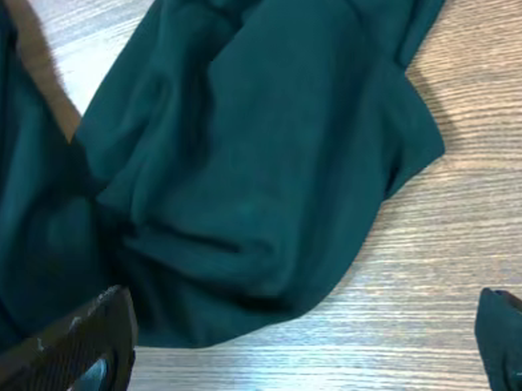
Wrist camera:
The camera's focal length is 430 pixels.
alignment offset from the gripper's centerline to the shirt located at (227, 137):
left by 5.6cm, down by 3.3cm
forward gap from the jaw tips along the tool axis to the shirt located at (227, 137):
17.5cm
